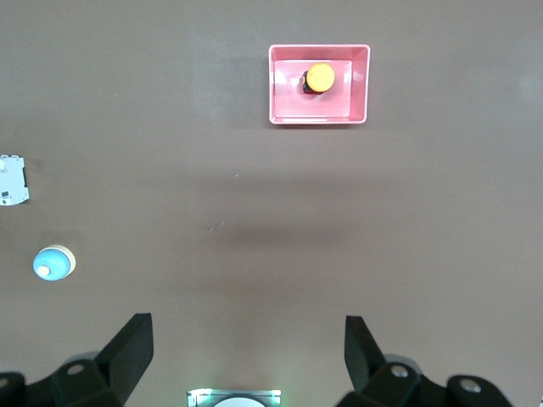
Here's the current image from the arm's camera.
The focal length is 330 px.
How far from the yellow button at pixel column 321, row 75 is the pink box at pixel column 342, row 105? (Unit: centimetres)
Approx. 10.3 cm.

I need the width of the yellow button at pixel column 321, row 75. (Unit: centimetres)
Approx. 4.0 cm.

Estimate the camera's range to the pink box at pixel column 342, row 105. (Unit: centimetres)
Approx. 54.8 cm.

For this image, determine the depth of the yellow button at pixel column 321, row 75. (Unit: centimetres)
Approx. 45.8 cm.

